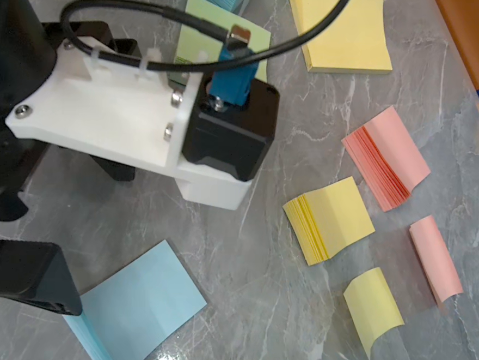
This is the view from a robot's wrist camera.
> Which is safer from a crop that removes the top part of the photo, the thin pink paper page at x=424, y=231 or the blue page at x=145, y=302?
The blue page.
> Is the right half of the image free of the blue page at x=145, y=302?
Yes.
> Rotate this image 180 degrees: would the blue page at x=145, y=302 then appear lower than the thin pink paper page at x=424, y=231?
No.
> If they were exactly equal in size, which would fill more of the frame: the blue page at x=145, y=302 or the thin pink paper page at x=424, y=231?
The blue page.
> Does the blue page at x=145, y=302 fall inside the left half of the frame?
Yes.
